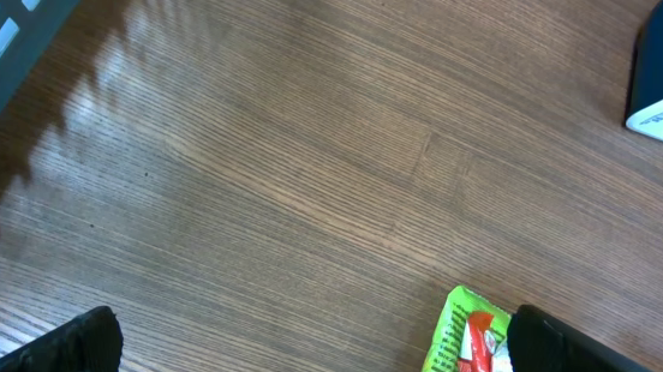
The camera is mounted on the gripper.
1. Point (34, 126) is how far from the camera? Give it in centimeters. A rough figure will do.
23 centimeters.
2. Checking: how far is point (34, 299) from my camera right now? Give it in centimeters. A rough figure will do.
22 centimeters.
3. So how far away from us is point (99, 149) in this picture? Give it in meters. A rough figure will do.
0.24 meters.
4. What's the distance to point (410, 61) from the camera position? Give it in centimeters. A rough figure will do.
30 centimeters.
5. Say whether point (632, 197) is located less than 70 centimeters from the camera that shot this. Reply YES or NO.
YES.
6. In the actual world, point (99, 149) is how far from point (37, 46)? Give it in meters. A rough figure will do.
0.07 meters.
